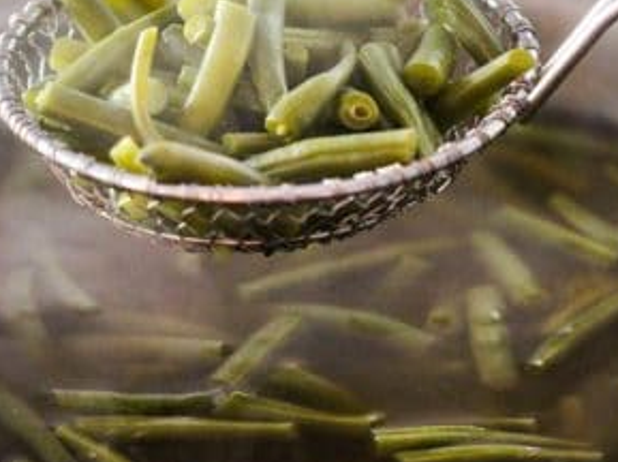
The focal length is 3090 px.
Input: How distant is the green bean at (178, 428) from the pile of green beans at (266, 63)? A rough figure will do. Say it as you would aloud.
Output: nine centimetres
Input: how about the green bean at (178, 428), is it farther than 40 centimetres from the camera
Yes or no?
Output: yes
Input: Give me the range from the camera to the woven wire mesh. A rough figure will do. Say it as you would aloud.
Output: seventy-two centimetres
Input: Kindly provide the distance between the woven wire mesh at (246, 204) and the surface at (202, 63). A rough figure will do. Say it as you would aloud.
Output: four centimetres
